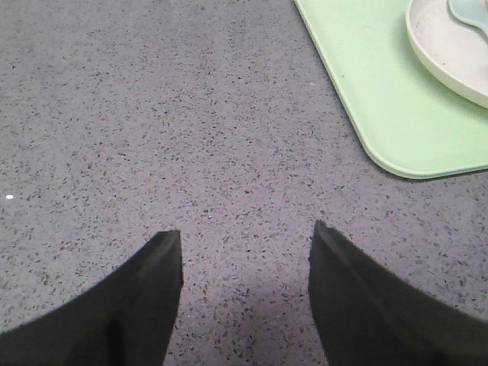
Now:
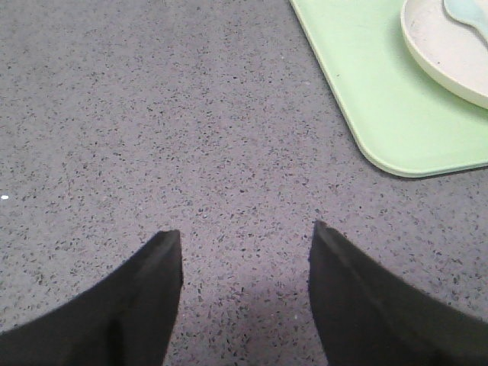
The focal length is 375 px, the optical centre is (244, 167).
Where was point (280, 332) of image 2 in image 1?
[286, 333]
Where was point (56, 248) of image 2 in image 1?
[61, 248]
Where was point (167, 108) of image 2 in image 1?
[171, 108]
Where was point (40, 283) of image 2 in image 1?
[45, 283]
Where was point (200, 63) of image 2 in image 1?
[204, 63]
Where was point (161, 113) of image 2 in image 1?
[165, 113]
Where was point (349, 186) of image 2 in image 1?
[355, 187]
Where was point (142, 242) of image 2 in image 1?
[145, 243]
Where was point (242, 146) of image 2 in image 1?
[246, 146]
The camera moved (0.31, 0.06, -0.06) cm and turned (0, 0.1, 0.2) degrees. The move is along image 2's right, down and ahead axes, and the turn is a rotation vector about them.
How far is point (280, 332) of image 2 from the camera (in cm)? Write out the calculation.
Match in image 1: (286, 333)
Lens distortion: small
Corrected for the turn = (286, 333) rotated by (0, -0.1, -0.2) degrees = (286, 333)
Disparity in x = 286 − 280 = 6 px, too small to triangulate
Depth ≈ 21.0 cm
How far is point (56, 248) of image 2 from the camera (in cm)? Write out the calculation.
Match in image 1: (61, 248)
Lens distortion: small
Corrected for the turn = (61, 248) rotated by (0, -0.1, -0.2) degrees = (60, 249)
Disparity in x = 60 − 56 = 4 px, too small to triangulate
Depth ≈ 23.8 cm
